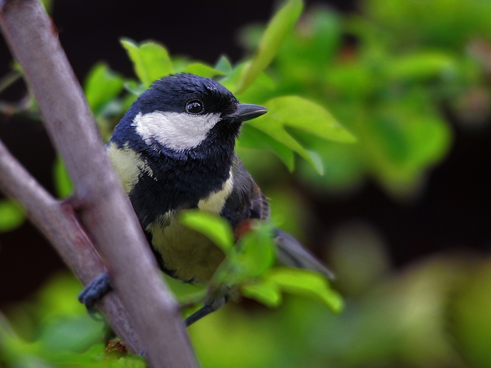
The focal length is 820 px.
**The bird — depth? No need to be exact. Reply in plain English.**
Somewhere near 19 cm.

